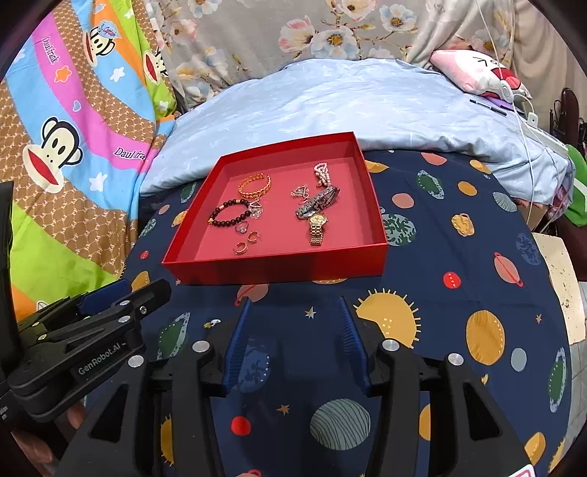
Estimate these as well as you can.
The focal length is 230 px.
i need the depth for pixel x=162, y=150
0.561 meters

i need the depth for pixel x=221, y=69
0.822 meters

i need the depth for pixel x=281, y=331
0.205 meters

